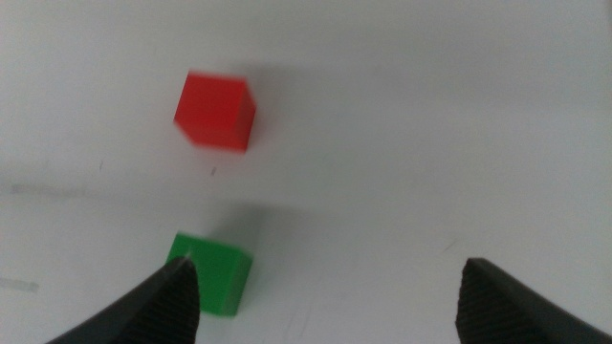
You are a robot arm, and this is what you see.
Q1. Does the ray from the fingers go within 4cm of the red cube at (x=215, y=111)?
A1. No.

Q2. Compute the depth of the red cube at (x=215, y=111) in camera coordinates. (Unit: cm) Round it. Reply in plain English.
A2. I'd estimate 33cm.

Q3. What's the left-right separation from the fingertips to the green cube at (x=212, y=275)? (Unit: cm) Round it. Reply in plain English.
A3. I'd say 7cm left.

Q4. What is the forward (approach-axis) distance from the jaw tips to the green cube at (x=212, y=275)? (Unit: cm) Round it. Reply in plain English.
A4. That'd be 15cm.

